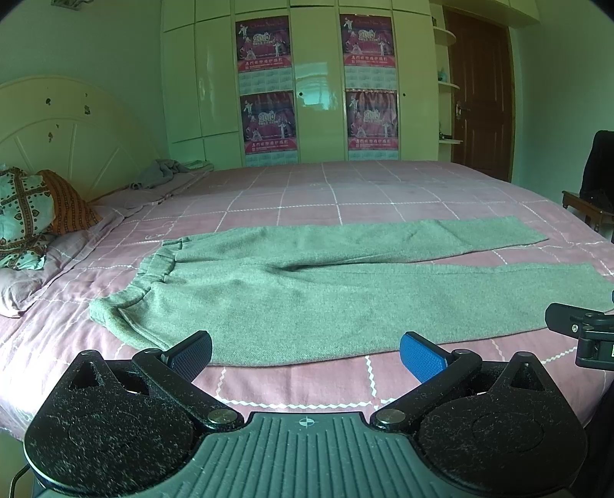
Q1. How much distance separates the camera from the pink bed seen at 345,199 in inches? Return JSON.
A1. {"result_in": 28.8}

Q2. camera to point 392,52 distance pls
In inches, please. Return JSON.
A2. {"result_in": 58.1}

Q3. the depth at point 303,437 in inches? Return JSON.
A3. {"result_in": 2.1}

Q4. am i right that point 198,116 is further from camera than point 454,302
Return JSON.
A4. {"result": true}

